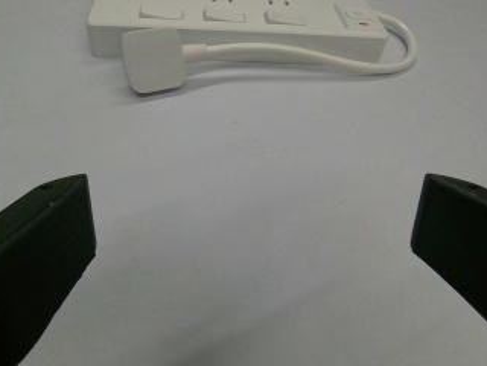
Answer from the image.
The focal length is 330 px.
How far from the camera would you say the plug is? Roughly 20 centimeters from the viewpoint.
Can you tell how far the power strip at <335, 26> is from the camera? Roughly 24 centimeters.
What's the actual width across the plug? I'd say 4 centimeters.
